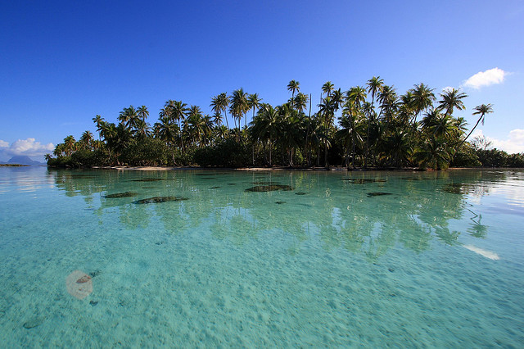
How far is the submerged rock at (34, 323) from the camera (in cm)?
298.2
